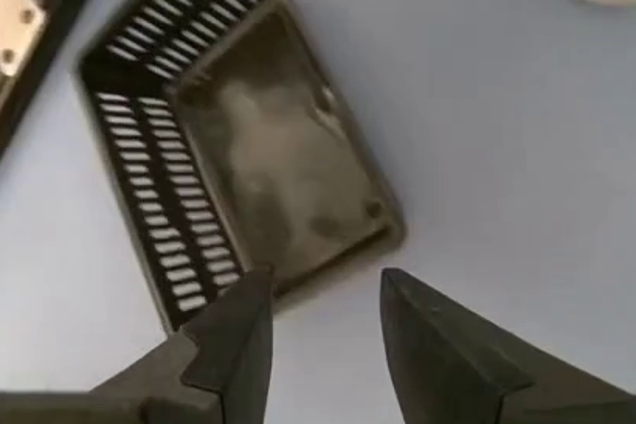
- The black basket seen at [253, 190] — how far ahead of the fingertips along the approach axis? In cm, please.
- 13.9 cm
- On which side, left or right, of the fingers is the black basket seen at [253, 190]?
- left
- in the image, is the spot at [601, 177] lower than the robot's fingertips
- no
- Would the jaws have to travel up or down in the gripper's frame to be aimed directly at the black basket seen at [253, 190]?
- down
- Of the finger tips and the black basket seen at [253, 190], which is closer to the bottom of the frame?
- the finger tips
